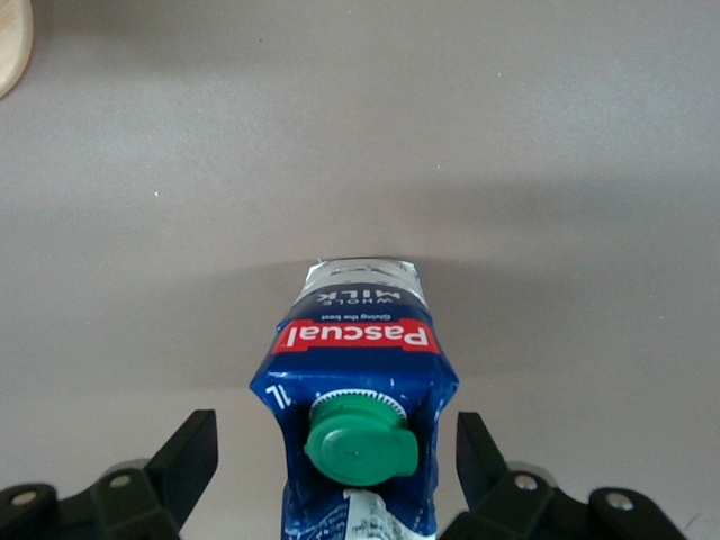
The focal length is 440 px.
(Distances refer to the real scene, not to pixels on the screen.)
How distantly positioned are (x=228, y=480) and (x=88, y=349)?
154 millimetres

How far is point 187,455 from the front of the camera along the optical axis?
128 millimetres

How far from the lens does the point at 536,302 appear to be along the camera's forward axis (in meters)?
0.324

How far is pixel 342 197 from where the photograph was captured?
0.997 ft

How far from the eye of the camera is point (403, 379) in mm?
132

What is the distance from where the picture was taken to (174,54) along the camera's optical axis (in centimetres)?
28.1

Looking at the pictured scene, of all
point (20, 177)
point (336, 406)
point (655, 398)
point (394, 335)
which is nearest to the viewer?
point (336, 406)

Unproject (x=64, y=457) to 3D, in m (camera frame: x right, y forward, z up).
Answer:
(-0.244, 0.353, -0.149)

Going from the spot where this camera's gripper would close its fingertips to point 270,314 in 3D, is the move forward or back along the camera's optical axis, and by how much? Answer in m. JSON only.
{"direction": "forward", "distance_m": 0.160}

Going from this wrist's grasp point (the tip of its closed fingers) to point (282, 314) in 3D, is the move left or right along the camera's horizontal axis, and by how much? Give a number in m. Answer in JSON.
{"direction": "left", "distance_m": 0.050}

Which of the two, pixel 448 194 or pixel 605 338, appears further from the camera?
pixel 605 338

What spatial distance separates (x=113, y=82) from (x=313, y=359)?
26.0 cm

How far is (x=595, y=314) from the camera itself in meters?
0.327

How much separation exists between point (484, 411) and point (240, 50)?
316 millimetres

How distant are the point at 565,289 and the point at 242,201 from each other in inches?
9.56

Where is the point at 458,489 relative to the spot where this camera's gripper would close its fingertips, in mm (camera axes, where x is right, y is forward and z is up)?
(90, 202, -119)

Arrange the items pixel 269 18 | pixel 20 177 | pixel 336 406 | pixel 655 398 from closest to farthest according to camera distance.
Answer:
1. pixel 336 406
2. pixel 269 18
3. pixel 20 177
4. pixel 655 398

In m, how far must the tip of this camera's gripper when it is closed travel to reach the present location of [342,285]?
0.071

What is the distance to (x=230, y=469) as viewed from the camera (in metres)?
0.357

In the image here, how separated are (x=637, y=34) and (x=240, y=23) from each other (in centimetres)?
25.6

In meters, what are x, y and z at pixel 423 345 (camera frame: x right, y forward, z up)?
(0.020, 0.145, -0.024)

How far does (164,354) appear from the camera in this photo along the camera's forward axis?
0.332 meters

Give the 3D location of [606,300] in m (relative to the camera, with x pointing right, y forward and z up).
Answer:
(0.182, 0.324, -0.020)

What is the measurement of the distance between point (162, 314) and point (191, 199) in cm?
9.0

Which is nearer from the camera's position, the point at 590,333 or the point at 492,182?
the point at 492,182

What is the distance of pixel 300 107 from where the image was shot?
0.289 meters

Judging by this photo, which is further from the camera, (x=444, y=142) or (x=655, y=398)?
(x=655, y=398)
